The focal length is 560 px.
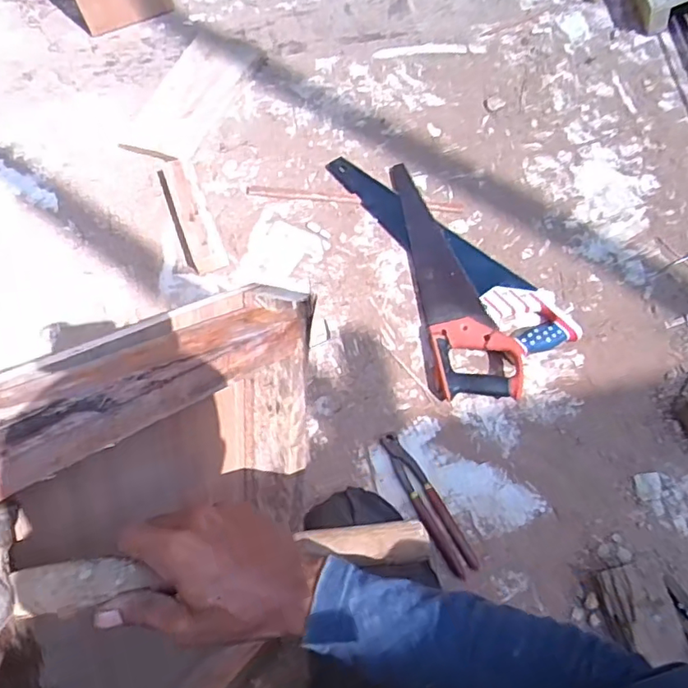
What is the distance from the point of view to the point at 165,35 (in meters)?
1.29

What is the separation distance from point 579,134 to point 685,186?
0.712ft

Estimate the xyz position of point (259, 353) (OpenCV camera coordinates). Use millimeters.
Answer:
(-75, 8, 495)

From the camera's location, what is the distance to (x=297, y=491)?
647 millimetres

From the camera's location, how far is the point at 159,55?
1264 mm

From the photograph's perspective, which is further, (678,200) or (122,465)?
(678,200)

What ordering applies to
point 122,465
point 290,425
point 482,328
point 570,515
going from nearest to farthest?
point 122,465
point 290,425
point 570,515
point 482,328

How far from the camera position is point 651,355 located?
35.43 inches

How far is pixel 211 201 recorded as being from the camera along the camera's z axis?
1069 mm

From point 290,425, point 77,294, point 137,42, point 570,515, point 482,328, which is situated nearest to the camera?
point 290,425

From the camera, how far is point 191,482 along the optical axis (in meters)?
0.56

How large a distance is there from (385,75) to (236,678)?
1134mm

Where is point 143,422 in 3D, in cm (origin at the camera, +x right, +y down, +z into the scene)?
(-14.0, 5.5, 39.3)

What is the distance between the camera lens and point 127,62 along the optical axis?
4.117ft

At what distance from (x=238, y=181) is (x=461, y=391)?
1.937ft

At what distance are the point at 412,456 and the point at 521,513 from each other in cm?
17.5

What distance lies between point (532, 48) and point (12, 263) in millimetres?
1144

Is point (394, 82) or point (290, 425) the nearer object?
point (290, 425)

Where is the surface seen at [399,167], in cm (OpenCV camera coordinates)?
(10.8, -34.2, 109.0)

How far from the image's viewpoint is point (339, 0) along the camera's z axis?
1.32 m

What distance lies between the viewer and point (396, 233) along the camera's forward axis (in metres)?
1.02

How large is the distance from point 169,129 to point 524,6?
846 millimetres

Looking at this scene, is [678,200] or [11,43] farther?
[11,43]
